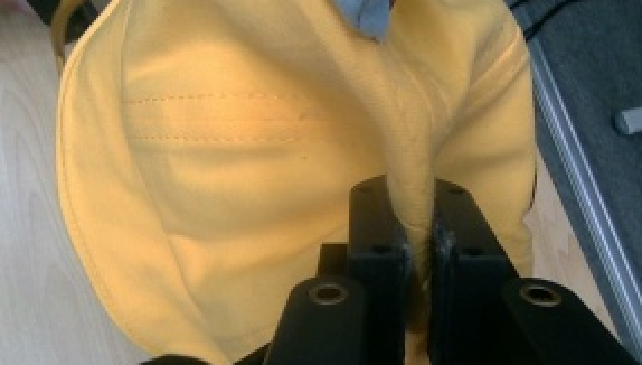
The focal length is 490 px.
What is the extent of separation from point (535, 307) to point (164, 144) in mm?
110

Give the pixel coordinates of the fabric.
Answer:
(220, 139)

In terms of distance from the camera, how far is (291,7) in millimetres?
93

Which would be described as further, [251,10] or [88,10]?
[88,10]

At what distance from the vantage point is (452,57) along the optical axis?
10.9 cm

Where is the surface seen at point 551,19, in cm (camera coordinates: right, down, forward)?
(68.5, -48.5, 140.4)

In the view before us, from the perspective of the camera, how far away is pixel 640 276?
1233 mm

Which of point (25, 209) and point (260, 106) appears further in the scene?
point (25, 209)

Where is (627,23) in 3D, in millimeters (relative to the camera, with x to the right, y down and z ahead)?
(970, -504, 1476)

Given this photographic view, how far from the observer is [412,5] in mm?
114

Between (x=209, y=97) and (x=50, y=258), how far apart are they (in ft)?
1.042

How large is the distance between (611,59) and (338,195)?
5.256 feet

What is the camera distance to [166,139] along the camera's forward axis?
142mm

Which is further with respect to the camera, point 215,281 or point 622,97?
point 622,97

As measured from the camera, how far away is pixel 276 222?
0.458 ft

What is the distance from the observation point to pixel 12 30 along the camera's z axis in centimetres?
42.5

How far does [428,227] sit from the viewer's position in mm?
93

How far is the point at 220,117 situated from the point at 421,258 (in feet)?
0.222
